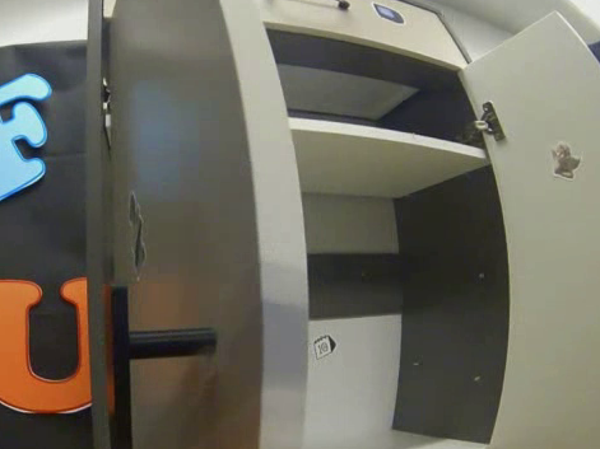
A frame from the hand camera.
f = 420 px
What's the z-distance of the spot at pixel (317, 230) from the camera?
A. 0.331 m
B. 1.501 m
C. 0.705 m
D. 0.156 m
C
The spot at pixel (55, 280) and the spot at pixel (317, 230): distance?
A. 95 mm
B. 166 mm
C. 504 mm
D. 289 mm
C
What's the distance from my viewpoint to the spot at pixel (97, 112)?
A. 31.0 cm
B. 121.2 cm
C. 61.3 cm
A
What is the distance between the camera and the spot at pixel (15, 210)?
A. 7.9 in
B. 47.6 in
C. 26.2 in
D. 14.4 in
C
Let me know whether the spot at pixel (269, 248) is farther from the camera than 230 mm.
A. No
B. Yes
A
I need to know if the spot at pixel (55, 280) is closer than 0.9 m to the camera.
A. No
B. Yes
B
